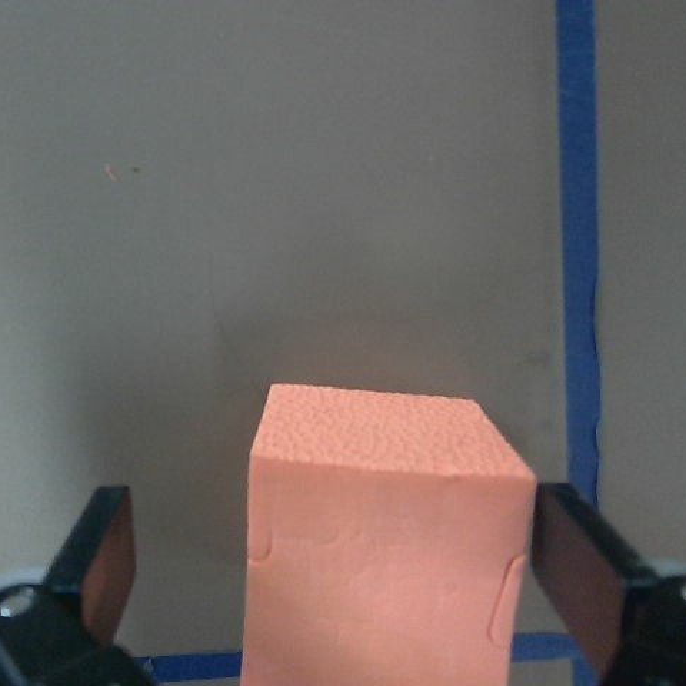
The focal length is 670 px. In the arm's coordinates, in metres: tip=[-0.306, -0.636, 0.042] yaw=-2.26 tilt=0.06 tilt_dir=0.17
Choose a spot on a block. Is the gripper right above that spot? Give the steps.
Block: pixel (386, 558)
Going straight down, the gripper lands at: (331, 502)
Gap right in the picture ≈ 0.012 m
Gap up in the picture ≈ -0.005 m
Picture right, in the arm's axes = (cos(yaw), sin(yaw)) = (cos(-2.26), sin(-2.26)) = (-0.636, -0.772)
Picture up, in the arm's axes = (-sin(yaw), cos(yaw)) = (0.772, -0.636)
Move = gap right × picture right + gap up × picture up = 0.012 × (-0.636, -0.772) + (-0.005) × (0.772, -0.636) = (-0.011, -0.006) m
Goal = tip + move = (-0.306, -0.636) + (-0.011, -0.006) = (-0.317, -0.642) m
Distance to move = √((-0.011)² + (-0.006)²) = 0.013 m
Lined up (within 0.02 m)? 0.013 < 0.02, so yes
